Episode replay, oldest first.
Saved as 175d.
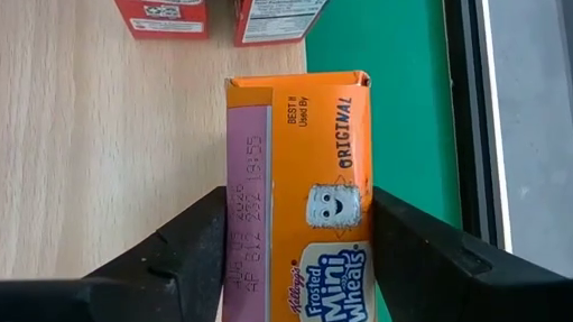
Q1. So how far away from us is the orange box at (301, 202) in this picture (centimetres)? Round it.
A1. From where the picture was taken, the orange box at (301, 202) is about 9 cm away.

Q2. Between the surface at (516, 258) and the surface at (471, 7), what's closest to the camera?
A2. The nearer to the camera, of the surface at (516, 258) and the surface at (471, 7), is the surface at (516, 258).

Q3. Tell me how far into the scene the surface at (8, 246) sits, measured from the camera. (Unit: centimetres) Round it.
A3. The distance from the camera to the surface at (8, 246) is 19 cm.

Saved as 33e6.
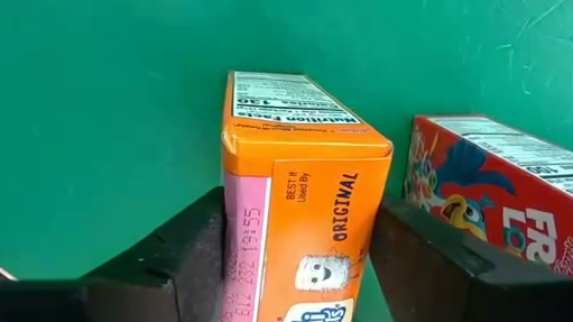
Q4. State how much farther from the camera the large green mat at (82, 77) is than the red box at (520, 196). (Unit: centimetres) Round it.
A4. The large green mat at (82, 77) is farther from the camera than the red box at (520, 196) by 5 cm.

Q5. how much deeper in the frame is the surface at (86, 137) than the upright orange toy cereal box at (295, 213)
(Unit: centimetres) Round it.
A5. The difference in camera distance, the surface at (86, 137) minus the upright orange toy cereal box at (295, 213), is 12 cm.

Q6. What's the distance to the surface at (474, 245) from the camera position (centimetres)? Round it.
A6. Measured from the camera, the surface at (474, 245) is 7 cm away.

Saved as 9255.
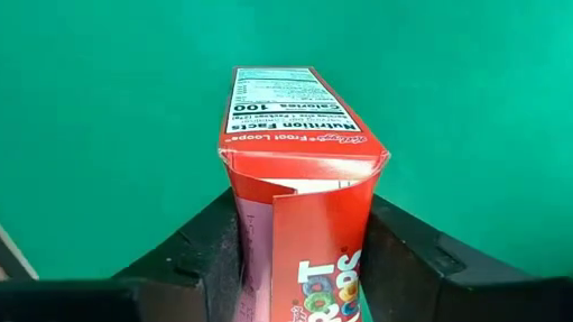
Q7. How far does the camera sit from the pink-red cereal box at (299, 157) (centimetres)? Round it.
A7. The pink-red cereal box at (299, 157) is at a depth of 8 cm.

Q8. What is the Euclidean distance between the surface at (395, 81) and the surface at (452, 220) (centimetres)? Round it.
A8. A string stretched from the surface at (395, 81) to the surface at (452, 220) would measure 10 cm.

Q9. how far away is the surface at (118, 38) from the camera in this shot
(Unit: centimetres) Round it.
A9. The camera is separated from the surface at (118, 38) by 25 cm.

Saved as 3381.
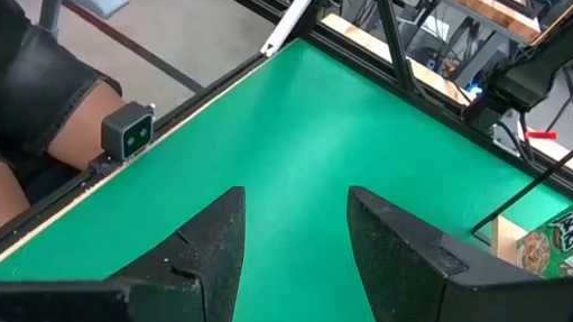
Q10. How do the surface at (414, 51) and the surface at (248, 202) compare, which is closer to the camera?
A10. Comparing the surface at (414, 51) and the surface at (248, 202), the smaller distance from the camera belongs to the surface at (248, 202).

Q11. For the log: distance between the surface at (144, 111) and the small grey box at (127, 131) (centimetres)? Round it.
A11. The Euclidean distance from the surface at (144, 111) to the small grey box at (127, 131) measures 3 cm.

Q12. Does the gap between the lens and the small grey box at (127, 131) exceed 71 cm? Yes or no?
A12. No

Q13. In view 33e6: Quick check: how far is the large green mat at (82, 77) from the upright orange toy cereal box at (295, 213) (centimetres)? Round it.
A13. A string stretched from the large green mat at (82, 77) to the upright orange toy cereal box at (295, 213) would measure 16 cm.

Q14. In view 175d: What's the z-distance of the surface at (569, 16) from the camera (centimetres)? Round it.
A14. The distance between the lens and the surface at (569, 16) is 129 cm.

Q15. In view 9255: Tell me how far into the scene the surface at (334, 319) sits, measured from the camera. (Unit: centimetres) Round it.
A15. In camera coordinates, the surface at (334, 319) has a depth of 9 cm.

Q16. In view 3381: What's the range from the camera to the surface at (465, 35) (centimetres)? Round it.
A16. The distance between the camera and the surface at (465, 35) comes out to 291 cm.

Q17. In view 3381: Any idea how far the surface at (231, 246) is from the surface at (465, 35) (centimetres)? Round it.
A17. A straight line from the surface at (231, 246) to the surface at (465, 35) would be 332 cm long.

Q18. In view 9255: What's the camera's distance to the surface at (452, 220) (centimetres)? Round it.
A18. The z-distance from the camera to the surface at (452, 220) is 25 cm.

